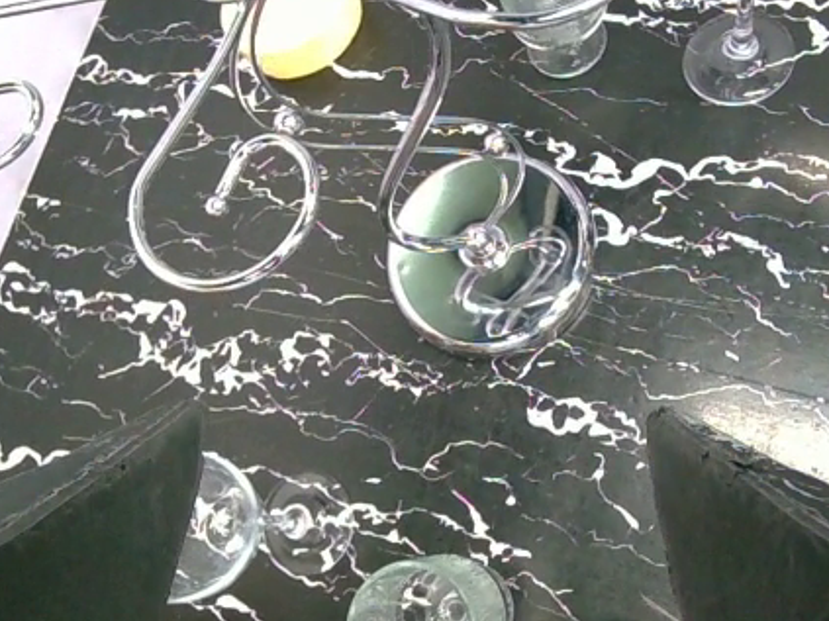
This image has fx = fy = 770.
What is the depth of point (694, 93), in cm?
51.8
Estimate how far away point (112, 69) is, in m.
0.695
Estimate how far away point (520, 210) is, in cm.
52.4
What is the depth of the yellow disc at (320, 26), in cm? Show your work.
True size ≈ 7.9 cm
Endpoints: (259, 26), (359, 26)
Apparent size = 359 − 259 = 100 px
Distance = focal length × true size / apparent size = 770 × 7.9 / 100 = 60.8 cm
